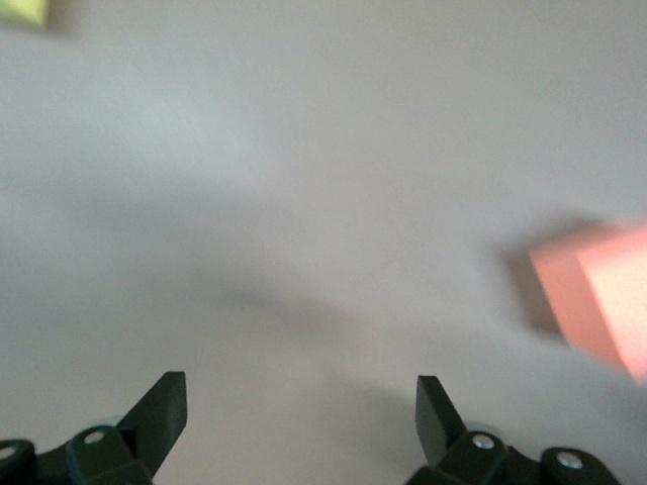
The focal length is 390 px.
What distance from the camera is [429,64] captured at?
0.849 feet

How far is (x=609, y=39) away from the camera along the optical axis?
0.25 metres

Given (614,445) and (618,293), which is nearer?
(618,293)

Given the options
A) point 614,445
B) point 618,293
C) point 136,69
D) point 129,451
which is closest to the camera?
point 129,451

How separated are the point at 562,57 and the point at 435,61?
0.08 m

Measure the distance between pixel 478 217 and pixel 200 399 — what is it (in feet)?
0.75

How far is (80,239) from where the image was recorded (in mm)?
287

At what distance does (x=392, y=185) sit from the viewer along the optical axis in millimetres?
262

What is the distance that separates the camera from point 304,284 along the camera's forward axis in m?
0.27

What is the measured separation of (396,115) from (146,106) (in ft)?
0.59

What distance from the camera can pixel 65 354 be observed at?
288 millimetres

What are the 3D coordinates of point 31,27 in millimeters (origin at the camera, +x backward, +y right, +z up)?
(-290, -219, 163)

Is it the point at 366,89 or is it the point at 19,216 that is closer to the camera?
the point at 366,89

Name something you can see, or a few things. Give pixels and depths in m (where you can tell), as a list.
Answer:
- orange block [596, 303]: 0.193 m
- yellow block [25, 10]

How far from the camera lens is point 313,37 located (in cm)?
26.7

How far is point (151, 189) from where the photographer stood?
28.0 centimetres

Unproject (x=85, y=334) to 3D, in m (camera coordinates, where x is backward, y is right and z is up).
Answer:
(-0.286, -0.178, -0.065)

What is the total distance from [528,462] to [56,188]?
0.33m
